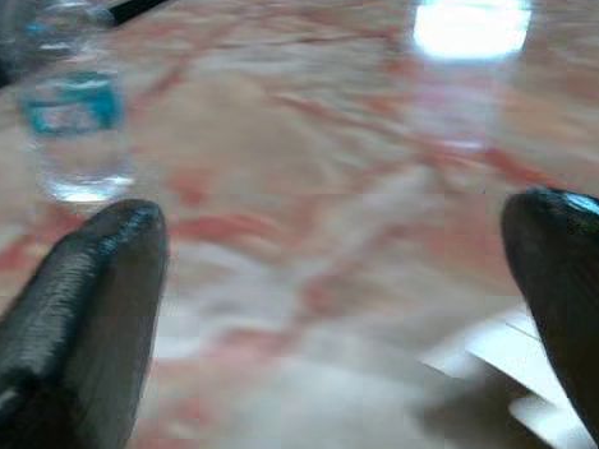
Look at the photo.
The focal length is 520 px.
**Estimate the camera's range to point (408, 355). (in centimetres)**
I'd estimate 20.3 centimetres.

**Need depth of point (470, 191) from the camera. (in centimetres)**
Looks like 31.0 centimetres.

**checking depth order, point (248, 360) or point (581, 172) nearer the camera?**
It looks like point (248, 360) is nearer.

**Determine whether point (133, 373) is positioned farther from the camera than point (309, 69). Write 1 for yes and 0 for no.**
0

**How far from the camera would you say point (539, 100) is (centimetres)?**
It's about 43.5 centimetres away.

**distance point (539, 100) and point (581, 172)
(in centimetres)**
Somewhere around 12.5 centimetres.

